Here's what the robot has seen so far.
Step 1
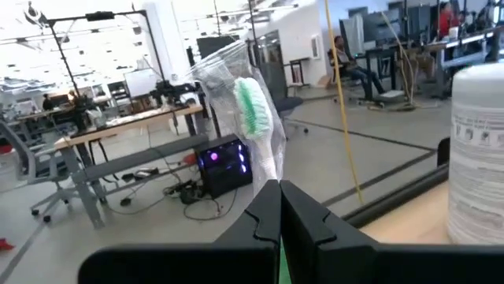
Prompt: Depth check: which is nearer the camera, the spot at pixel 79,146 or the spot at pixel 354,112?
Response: spot at pixel 79,146

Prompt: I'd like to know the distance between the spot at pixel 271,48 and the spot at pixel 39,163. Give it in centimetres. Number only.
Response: 428

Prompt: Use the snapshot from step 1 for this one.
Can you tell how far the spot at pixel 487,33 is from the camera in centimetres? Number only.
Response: 394

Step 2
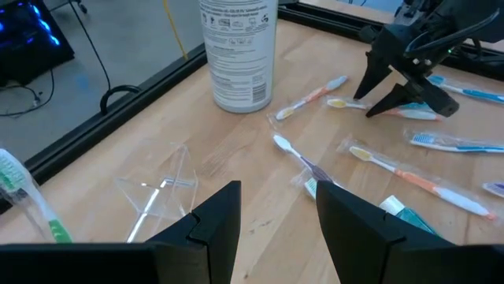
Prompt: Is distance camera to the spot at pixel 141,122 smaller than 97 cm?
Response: yes

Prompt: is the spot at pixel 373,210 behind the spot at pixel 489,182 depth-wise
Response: no

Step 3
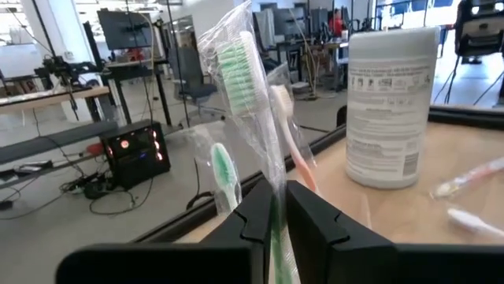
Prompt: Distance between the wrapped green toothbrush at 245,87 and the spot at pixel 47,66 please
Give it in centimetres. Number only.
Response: 291

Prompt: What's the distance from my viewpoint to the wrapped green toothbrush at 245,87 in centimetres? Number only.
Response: 11

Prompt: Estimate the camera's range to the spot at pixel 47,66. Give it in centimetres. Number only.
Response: 226

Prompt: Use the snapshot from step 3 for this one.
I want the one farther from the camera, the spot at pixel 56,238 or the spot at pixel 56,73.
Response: spot at pixel 56,73

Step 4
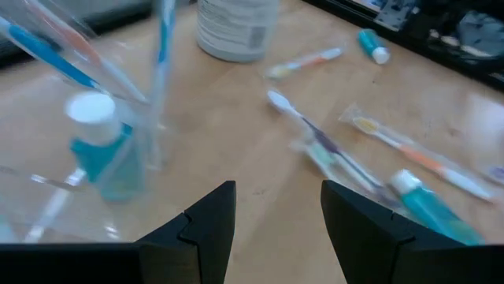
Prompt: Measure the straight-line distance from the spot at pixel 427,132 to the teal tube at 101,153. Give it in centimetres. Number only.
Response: 38

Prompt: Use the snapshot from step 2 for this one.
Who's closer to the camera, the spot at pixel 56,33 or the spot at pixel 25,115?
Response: spot at pixel 25,115

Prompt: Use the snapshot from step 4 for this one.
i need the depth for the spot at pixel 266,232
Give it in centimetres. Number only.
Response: 21

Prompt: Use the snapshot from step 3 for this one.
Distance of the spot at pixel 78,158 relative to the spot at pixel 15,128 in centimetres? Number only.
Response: 120

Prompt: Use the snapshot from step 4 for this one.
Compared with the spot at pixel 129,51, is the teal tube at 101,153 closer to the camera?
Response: yes

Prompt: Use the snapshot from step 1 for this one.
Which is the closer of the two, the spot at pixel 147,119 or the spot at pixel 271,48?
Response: spot at pixel 147,119

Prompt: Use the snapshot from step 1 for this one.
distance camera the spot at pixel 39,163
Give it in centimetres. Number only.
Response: 264

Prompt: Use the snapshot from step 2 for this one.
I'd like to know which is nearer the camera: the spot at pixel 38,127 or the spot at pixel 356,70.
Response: spot at pixel 356,70

